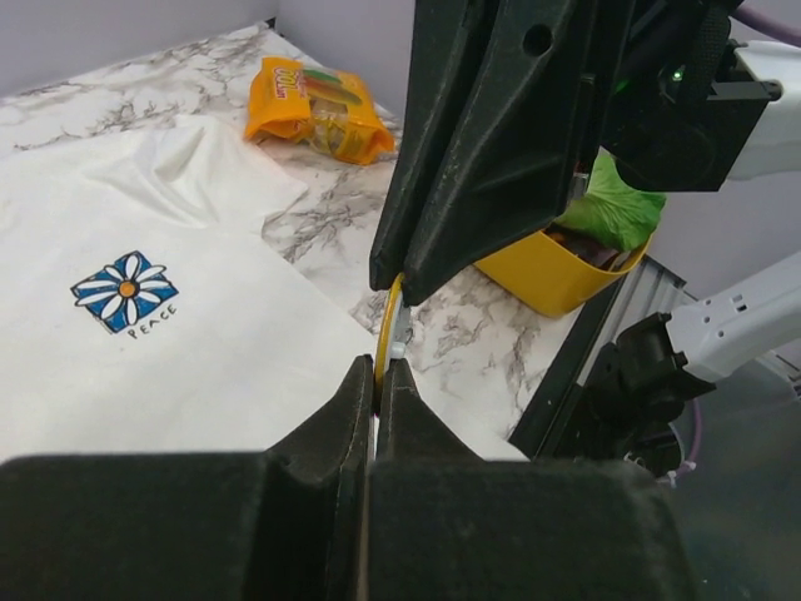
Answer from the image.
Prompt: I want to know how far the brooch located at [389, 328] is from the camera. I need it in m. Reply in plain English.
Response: Estimated at 0.135 m.

